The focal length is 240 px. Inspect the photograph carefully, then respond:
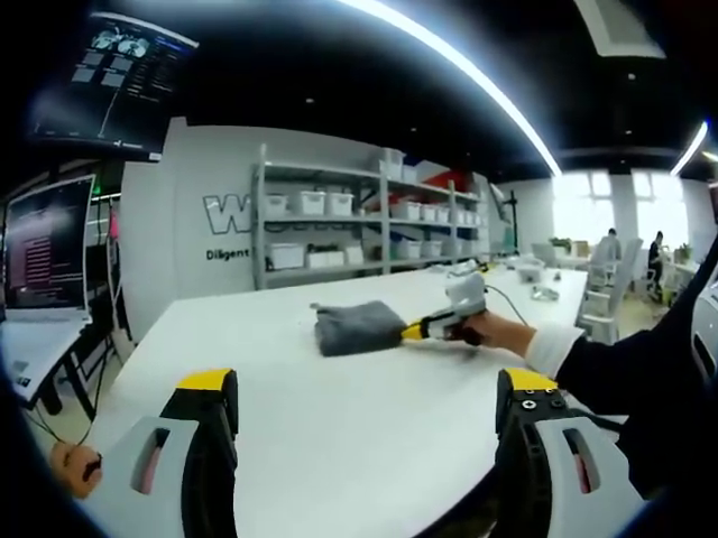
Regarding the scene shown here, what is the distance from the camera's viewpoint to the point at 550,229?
449.2cm

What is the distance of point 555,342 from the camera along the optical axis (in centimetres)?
28.4

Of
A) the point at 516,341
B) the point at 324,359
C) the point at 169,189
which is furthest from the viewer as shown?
the point at 169,189

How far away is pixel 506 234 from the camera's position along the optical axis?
2.028 metres

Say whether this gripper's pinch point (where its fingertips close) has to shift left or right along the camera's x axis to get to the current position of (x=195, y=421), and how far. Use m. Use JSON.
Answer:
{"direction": "left", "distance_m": 0.060}

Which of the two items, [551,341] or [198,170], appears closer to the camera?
[551,341]

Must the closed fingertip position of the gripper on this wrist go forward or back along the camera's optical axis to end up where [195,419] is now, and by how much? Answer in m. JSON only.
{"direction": "back", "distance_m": 0.065}

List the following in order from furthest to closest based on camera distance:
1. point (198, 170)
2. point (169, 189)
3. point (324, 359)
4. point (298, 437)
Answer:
point (198, 170) > point (169, 189) > point (324, 359) > point (298, 437)

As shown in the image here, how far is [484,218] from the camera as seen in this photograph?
16.027 feet

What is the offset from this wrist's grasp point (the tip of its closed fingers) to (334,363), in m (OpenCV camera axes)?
(-0.052, 0.130, 0.304)

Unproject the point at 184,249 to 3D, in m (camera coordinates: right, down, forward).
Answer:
(-1.994, -0.220, 2.110)

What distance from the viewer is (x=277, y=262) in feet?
8.027

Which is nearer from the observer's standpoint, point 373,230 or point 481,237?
point 373,230

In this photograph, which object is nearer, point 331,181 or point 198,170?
point 198,170

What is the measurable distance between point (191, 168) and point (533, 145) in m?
5.600

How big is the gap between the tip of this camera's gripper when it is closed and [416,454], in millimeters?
179

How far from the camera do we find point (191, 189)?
2.097 meters

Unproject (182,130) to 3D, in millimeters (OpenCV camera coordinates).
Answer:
(-2097, -1606, 1801)

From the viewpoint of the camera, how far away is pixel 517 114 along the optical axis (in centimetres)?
208.0

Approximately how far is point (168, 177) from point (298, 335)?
2.567m

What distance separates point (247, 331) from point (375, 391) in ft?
1.378

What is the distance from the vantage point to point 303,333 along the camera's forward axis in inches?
22.97

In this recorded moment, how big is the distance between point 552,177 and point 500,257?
15.498 ft

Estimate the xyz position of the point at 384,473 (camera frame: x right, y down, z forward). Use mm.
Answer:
(21, 206, 174)

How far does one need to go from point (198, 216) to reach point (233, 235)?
50.8cm

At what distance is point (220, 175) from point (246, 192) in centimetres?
40.3

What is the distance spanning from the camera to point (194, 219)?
216.4cm
